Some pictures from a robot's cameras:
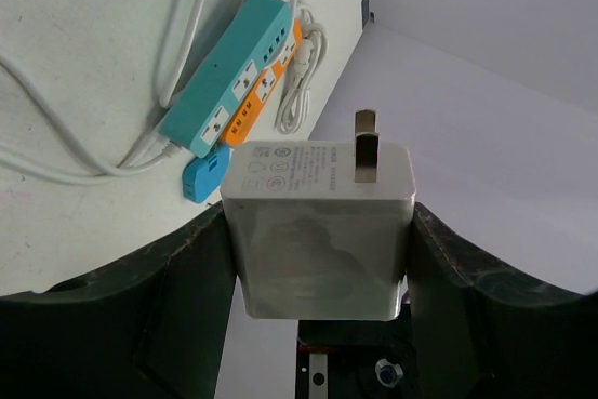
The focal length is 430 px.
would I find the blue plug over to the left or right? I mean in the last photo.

Left.

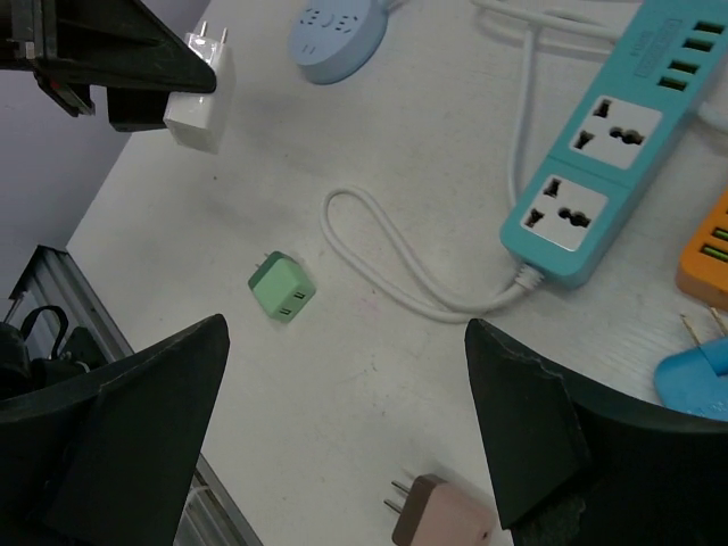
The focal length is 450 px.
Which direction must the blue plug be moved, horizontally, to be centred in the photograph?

Left.

